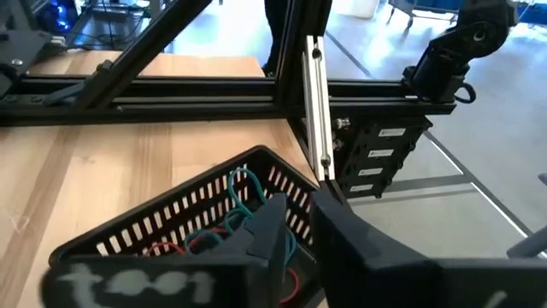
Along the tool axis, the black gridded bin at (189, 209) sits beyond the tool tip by eight centimetres.
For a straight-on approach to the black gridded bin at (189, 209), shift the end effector seven centimetres left and five centimetres down.
